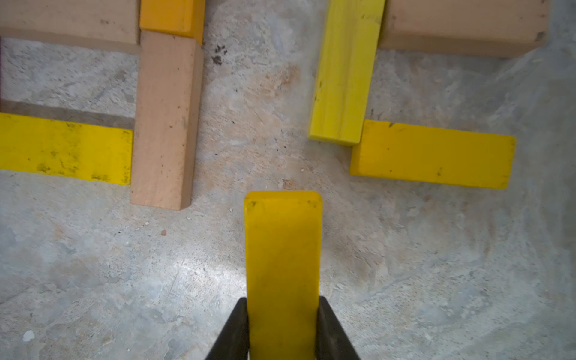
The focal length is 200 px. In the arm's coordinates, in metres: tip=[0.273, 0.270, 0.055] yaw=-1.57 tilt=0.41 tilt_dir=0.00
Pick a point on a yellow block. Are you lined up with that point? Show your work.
Yellow block: at (283, 249)
Spot straight below the gripper: (280, 306)
Offset right in the image ≈ 0.001 m
Offset up in the image ≈ 0.032 m
Image right, in the arm's axes = (cos(yaw), sin(yaw)) = (cos(-1.57), sin(-1.57)) = (0.001, -1.000)
Image up, in the arm's axes = (-sin(yaw), cos(yaw)) = (1.000, 0.001)
Move = offset right × image right + offset up × image up = 0.001 × (0.001, -1.000) + 0.032 × (1.000, 0.001) = (0.032, -0.001) m
Goal = tip + move = (0.273, 0.270) + (0.032, -0.001) = (0.305, 0.269) m
Distance to move = √(0.032² + (-0.001)²) = 0.032 m
Lined up (within 0.02 m)? 0.032 ≥ 0.02, so no
